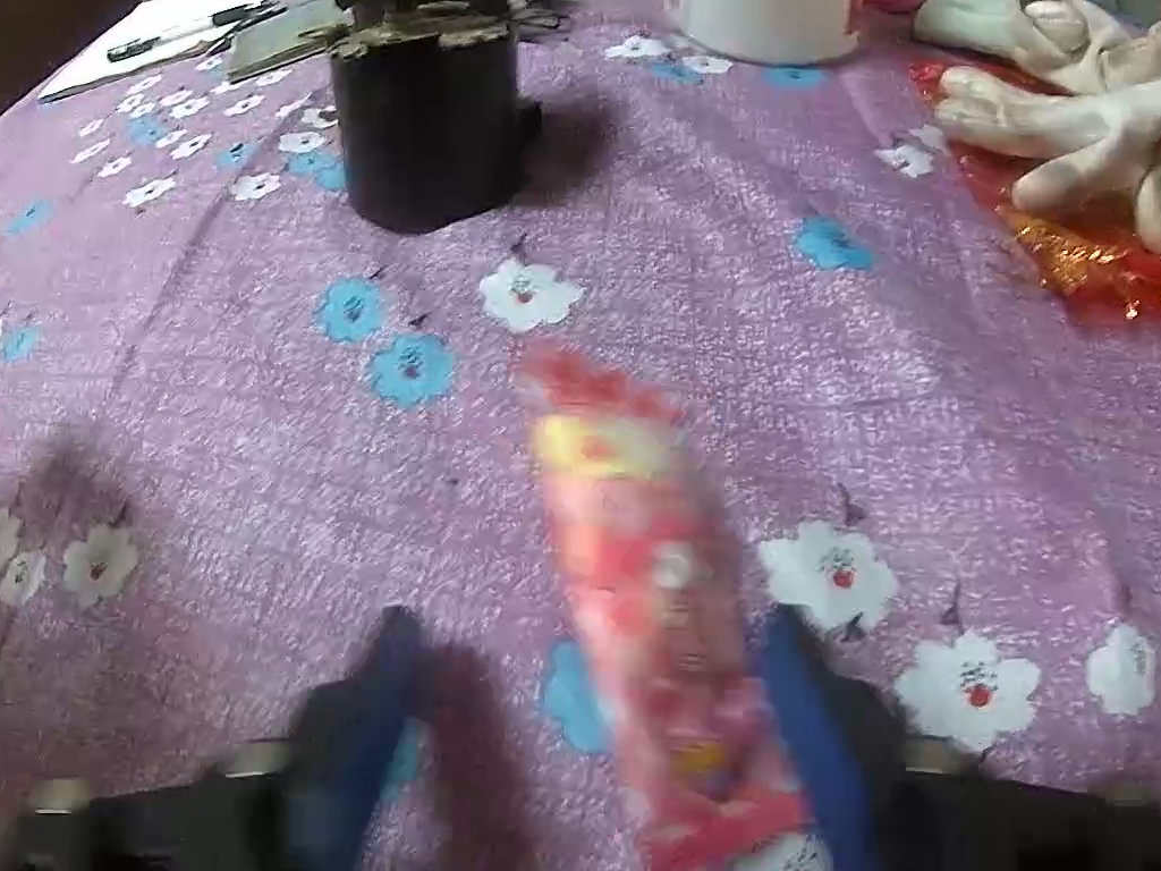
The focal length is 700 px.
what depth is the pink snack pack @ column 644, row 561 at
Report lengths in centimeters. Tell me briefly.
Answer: Along the camera's viewing axis, the pink snack pack @ column 644, row 561 is 12.7 cm out.
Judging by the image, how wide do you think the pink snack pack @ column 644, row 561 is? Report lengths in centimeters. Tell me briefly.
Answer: Measured across, the pink snack pack @ column 644, row 561 comes to 3.1 cm.
